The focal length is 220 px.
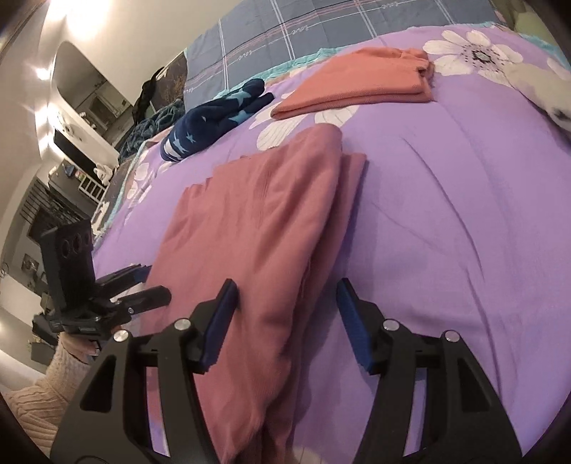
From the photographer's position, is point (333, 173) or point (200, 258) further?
point (200, 258)

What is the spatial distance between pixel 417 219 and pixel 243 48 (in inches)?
38.85

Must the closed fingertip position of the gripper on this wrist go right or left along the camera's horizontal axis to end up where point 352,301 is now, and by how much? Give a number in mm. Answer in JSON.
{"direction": "right", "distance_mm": 27}

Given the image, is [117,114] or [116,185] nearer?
[116,185]

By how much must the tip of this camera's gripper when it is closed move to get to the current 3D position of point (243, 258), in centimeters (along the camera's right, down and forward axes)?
(-2.9, -1.6, 0.7)

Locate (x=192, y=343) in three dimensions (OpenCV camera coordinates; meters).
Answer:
(-0.034, 0.043, 0.066)

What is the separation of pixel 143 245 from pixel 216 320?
0.312m

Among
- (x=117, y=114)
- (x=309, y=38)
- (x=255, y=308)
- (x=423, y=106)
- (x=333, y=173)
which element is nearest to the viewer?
(x=255, y=308)

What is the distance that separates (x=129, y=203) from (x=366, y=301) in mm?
799

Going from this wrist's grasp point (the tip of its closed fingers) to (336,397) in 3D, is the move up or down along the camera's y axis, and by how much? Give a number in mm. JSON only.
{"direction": "down", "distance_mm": 44}

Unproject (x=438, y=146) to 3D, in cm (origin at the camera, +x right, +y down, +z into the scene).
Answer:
(10.3, -5.5, 11.7)

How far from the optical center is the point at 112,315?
4.71 inches

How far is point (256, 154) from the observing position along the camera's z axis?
214mm

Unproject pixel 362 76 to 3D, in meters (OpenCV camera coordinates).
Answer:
(0.096, -0.189, 0.219)

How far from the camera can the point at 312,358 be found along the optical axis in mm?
96

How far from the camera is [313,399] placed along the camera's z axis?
0.083 metres

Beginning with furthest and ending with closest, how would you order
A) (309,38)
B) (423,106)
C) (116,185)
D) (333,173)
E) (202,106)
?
(116,185) > (309,38) > (202,106) > (423,106) > (333,173)

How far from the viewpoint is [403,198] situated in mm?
113

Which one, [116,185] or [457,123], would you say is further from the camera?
[116,185]

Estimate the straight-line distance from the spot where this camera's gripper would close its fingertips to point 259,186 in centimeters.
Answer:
8.3

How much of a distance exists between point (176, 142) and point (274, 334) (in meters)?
0.475

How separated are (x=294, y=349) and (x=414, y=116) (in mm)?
188

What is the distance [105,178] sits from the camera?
2477 millimetres

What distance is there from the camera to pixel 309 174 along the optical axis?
5.18 inches

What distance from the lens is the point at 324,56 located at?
55.3 centimetres

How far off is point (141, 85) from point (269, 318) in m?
2.026

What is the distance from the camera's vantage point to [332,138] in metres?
0.141
